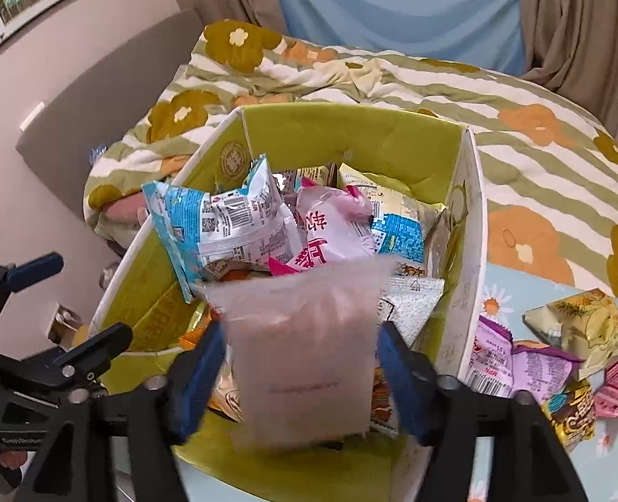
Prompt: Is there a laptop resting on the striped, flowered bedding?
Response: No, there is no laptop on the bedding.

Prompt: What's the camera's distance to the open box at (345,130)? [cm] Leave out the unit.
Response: 26.2

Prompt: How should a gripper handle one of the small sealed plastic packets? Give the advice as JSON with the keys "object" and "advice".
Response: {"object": "small sealed plastic packet", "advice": "Grip it gently and avoid squeezing hard, so the wrapper does not burst and the contents are not crushed."}

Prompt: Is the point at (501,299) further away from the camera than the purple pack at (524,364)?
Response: yes

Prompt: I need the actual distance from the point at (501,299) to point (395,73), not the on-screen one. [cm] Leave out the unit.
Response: 80.2

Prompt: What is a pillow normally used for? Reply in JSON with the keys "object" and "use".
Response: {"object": "pillow", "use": "supporting the head while resting or sleeping"}

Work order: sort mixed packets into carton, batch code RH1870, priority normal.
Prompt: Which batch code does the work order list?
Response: The work order lists batch code RH1870.

